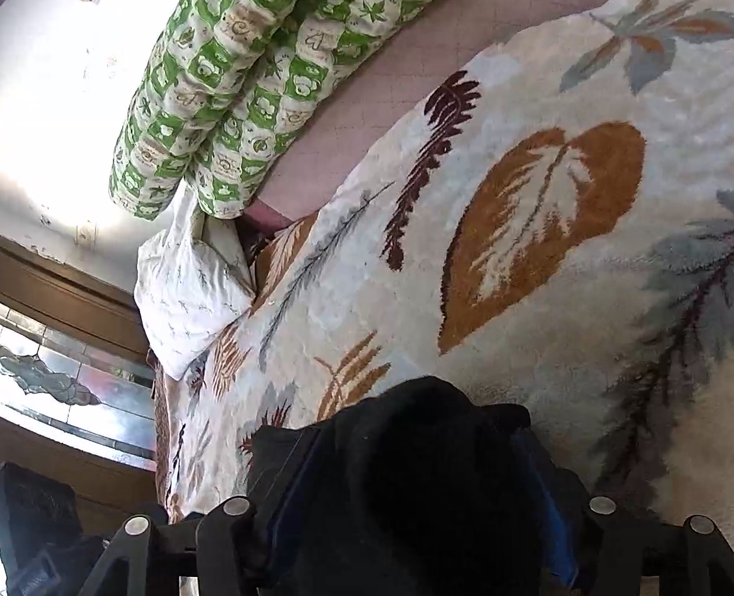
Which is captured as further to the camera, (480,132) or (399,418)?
(480,132)

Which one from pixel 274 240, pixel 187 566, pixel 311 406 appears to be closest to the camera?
pixel 187 566

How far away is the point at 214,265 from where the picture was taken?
0.513m

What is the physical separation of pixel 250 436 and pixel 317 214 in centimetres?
29.0

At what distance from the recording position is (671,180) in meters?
0.117

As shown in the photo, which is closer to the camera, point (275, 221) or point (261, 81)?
point (261, 81)

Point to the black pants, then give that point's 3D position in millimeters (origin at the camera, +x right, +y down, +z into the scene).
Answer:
(426,525), at (17, 72, 98)

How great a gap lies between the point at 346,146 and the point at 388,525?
1.328 feet

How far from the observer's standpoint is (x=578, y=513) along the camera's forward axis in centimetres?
6.3

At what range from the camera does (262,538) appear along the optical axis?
6.9 centimetres

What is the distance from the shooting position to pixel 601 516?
0.059 metres

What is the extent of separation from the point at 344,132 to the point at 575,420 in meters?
0.384

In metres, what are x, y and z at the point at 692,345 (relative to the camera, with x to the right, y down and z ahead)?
(0.115, 0.014, 0.091)

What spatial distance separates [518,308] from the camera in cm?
16.6

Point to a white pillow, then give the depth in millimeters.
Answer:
(194, 288), 525 millimeters

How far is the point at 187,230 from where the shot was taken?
0.542m

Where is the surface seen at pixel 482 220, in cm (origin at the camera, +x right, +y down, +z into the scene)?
(6.9, -4.9, 21.2)

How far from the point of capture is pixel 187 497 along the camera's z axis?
1.619ft

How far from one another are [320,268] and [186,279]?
10.88 inches
